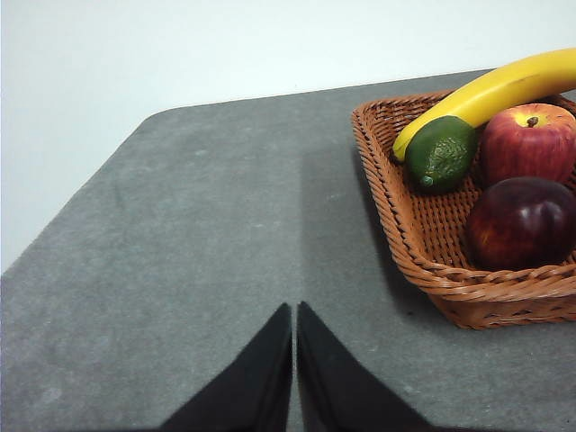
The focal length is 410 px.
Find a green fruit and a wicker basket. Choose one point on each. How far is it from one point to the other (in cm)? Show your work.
Green fruit: at (441, 153), depth ≈ 33.2 cm
Wicker basket: at (423, 256), depth ≈ 22.1 cm
Offset in the image plane ≈ 8.8 cm
Depth offset = 33.2 − 22.1 = 11.1 cm
Straight-line distance = √(offset in the image plane² + depth offset²) = √(8.8² + 11.1²) = 14.2 cm
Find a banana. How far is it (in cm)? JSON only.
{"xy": [490, 93], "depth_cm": 37.6}
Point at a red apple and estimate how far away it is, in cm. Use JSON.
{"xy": [528, 143], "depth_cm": 29.9}
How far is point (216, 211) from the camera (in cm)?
40.5
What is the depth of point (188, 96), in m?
0.70
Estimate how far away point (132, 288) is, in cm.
32.2
